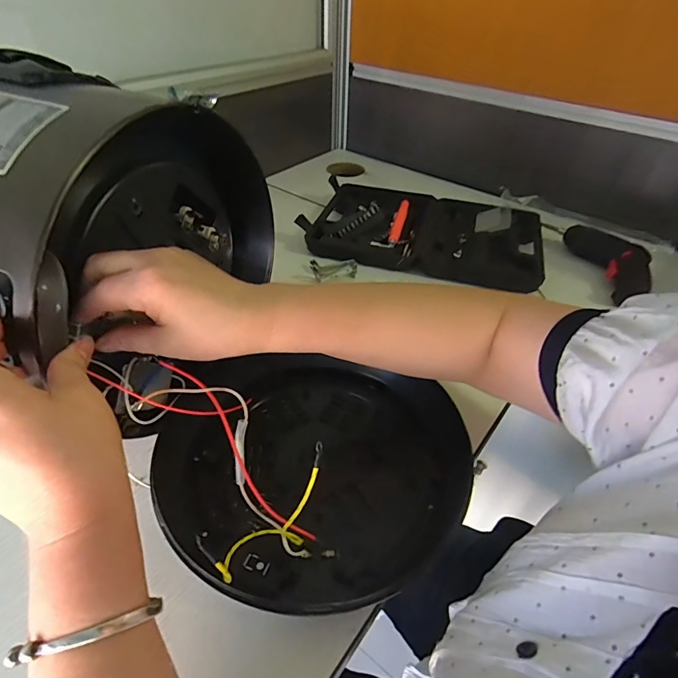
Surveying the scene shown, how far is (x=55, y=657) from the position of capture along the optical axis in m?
0.17

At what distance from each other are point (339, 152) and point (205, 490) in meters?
0.82

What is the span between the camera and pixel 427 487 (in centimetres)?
35.4

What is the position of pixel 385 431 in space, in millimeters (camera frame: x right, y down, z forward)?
(44, 88, 396)

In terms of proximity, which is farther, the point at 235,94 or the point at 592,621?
the point at 235,94

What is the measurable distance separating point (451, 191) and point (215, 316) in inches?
28.06

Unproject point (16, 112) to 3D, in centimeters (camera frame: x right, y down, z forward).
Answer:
(-19.7, -13.8, 26.3)

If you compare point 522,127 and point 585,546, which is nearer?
point 585,546

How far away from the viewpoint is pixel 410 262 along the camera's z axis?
598 millimetres

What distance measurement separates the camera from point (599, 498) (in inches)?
10.16

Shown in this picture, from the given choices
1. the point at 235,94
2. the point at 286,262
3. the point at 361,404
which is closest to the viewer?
the point at 361,404

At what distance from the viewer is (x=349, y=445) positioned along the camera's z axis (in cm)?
38.2

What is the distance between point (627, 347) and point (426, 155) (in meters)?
0.76

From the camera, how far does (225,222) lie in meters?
0.41

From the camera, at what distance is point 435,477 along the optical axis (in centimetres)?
35.9

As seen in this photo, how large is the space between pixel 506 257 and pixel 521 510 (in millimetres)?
524

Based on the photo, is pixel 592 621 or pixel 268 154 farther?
pixel 268 154

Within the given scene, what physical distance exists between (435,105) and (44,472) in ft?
2.76

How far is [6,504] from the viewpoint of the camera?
0.649ft

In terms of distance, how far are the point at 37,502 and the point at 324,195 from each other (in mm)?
686

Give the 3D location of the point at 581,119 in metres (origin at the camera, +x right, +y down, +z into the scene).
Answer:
(0.374, -0.338, 0.663)

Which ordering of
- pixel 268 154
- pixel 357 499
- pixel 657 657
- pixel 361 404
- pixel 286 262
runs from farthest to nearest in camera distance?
pixel 268 154
pixel 286 262
pixel 361 404
pixel 357 499
pixel 657 657

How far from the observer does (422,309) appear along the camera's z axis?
1.072ft
